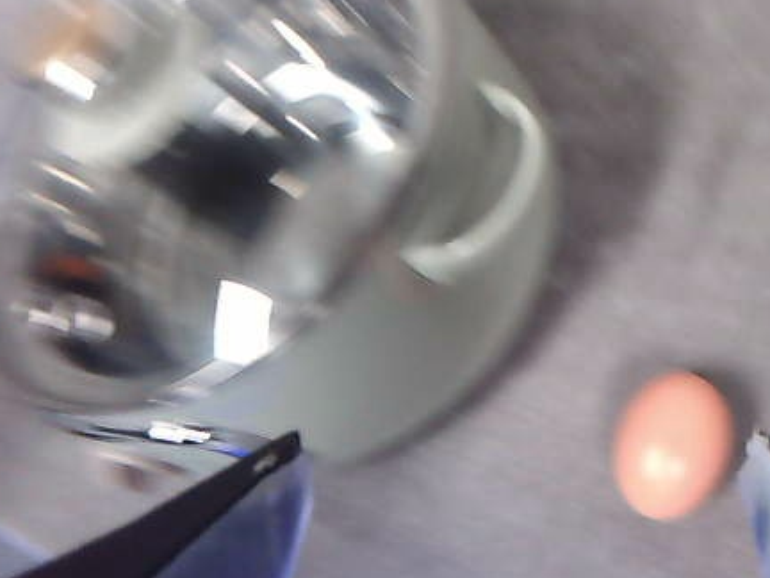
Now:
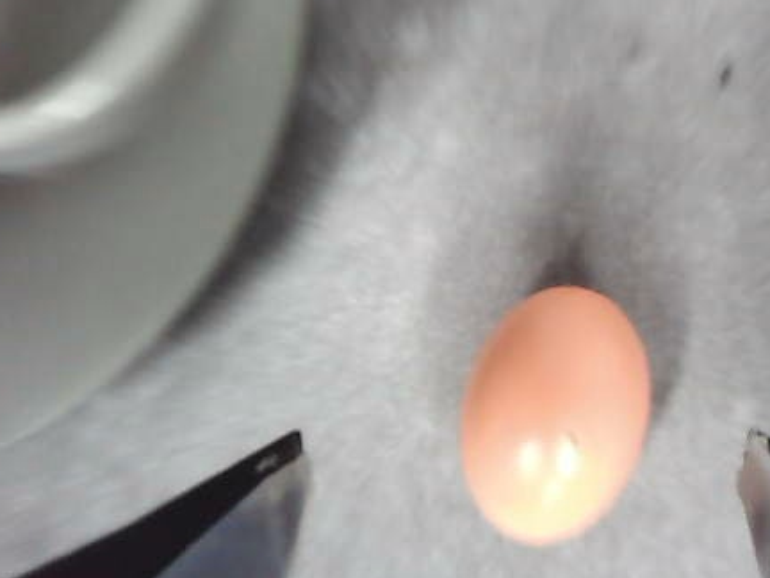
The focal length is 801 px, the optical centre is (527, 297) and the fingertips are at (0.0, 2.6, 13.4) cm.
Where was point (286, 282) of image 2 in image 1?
[526, 381]
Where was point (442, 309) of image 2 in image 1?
[614, 397]
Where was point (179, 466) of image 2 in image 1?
[455, 484]
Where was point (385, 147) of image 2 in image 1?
[589, 307]
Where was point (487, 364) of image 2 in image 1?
[630, 418]
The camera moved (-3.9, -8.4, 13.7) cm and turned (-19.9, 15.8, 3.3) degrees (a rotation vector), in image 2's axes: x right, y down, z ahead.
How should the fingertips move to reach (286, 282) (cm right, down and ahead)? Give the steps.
Match in image 1: (526, 381)
Lens distortion: small
Corrected for the turn = (526, 381) rotated by (19.9, -15.8, -3.3) degrees = (291, 101)
Disparity in y = 101 - 282 = -181 px
Pixels from centre = 101 - 297 = -196 px
Depth = (focal length * move down - pixels from centre * move ahead) / disparity = (801 * (-8.4) - (-196) * 13.7) / (-181) = (-6728.4 - (-2685.2)) / (-181) = -4043.2 / (-181) = 22.3 cm
Right of the camera = (x - centre x) * depth / focal length = (286 - 527) * 22.3 / 801 = -6.7 cm
Down from the camera = (y - centre y) * depth / focal length = (282 - 297) * 22.3 / 801 = -0.4 cm
From the fingertips = (right, down, depth) - fingertips = (-6.7, -0.4, 22.3) - (0.0, 2.6, 13.4) = (-6.7, -3.0, 8.9) cm
Between the fingers? no
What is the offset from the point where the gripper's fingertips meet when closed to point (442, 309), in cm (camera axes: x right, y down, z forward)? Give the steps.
Match in image 1: (614, 397)
Lens distortion: small
Corrected for the turn = (614, 397) rotated by (19.9, -15.8, -3.3) degrees = (386, 114)
Disparity in y = 114 - 309 = -195 px
Pixels from centre = 114 - 297 = -183 px
Depth = (focal length * move down - pixels from centre * move ahead) / disparity = (801 * (-8.4) - (-183) * 13.7) / (-195) = (-6728.4 - (-2507.1)) / (-195) = -4221.3 / (-195) = 21.6 cm
Right of the camera = (x - centre x) * depth / focal length = (442 - 527) * 21.6 / 801 = -2.3 cm
Down from the camera = (y - centre y) * depth / focal length = (309 - 297) * 21.6 / 801 = 0.3 cm
From the fingertips = (right, down, depth) - fingertips = (-2.3, 0.3, 21.6) - (0.0, 2.6, 13.4) = (-2.3, -2.3, 8.2) cm
Between the fingers? no
